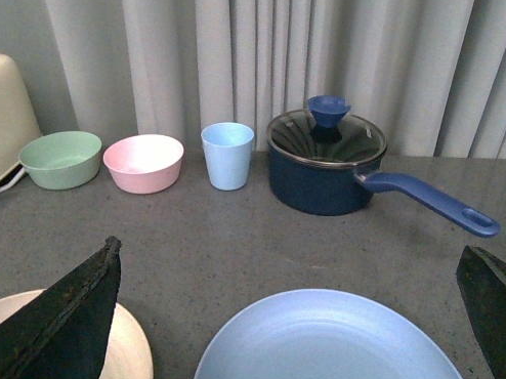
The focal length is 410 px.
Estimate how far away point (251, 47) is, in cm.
59.0
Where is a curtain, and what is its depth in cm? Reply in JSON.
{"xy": [233, 16], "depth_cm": 57.8}
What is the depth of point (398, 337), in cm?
37.3
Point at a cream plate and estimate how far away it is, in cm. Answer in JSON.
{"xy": [131, 367], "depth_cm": 33.6}
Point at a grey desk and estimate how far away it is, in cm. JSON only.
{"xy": [233, 234], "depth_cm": 51.8}
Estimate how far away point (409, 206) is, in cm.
57.0
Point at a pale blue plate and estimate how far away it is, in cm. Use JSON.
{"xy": [333, 349], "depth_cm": 37.3}
